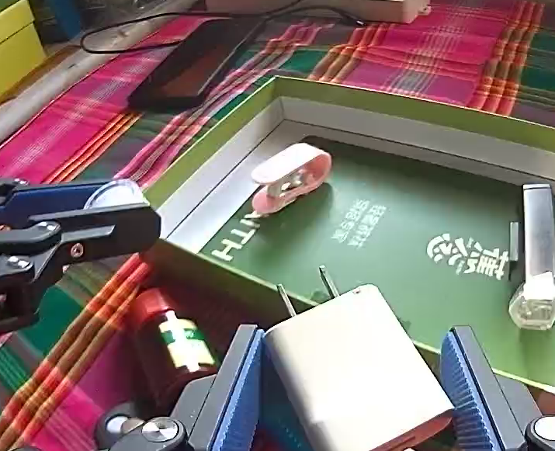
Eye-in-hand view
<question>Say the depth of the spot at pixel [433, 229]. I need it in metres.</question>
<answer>The spot at pixel [433, 229] sits about 0.231 metres away.</answer>
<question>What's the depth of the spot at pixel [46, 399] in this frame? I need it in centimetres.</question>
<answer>Somewhere near 21.0 centimetres.</answer>
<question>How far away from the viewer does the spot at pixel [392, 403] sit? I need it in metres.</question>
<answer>It's about 0.097 metres away.</answer>
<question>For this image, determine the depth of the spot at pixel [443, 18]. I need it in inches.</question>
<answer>That's 16.3 inches.</answer>
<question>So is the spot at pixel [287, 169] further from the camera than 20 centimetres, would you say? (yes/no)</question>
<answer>Yes</answer>
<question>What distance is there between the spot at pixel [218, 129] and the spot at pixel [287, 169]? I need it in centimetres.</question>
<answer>Somewhere around 5.5 centimetres.</answer>
